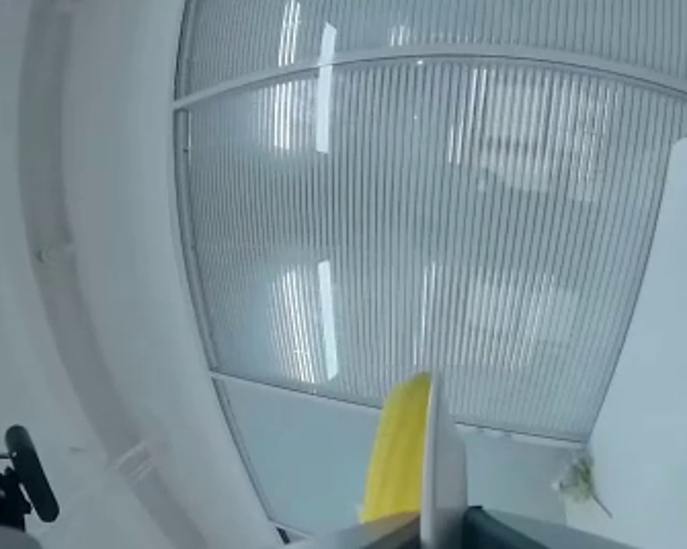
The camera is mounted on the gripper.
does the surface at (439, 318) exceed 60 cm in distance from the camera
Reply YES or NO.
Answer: YES
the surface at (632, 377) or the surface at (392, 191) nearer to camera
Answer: the surface at (632, 377)
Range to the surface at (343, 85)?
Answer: approximately 86.7 cm
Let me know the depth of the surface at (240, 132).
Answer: approximately 106.5 cm
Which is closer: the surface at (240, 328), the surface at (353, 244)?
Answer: the surface at (353, 244)
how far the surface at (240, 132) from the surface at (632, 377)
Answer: approximately 135.5 cm
